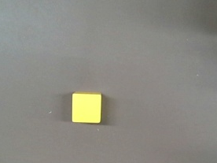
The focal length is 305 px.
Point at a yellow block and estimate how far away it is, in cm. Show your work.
Location: (86, 109)
Endpoints: (71, 108), (103, 108)
Size in pixels = 103 - 71 = 32 px
Actual size ≈ 5.4 cm
Distance = focal length * actual size / size in pixels = 305 * 5.4 / 32 = 51.5 cm
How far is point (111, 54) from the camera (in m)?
0.558
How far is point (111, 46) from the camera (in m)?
0.556
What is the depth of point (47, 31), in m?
0.551
